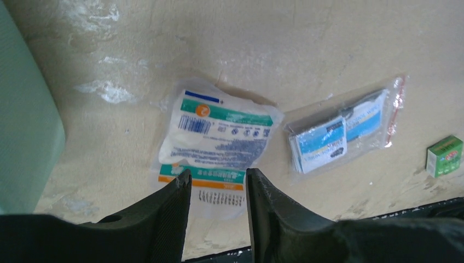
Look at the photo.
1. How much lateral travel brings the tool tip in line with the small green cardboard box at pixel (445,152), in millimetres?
271mm right or so.
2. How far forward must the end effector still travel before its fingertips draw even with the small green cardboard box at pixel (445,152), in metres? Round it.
0.10m in the pointing direction.
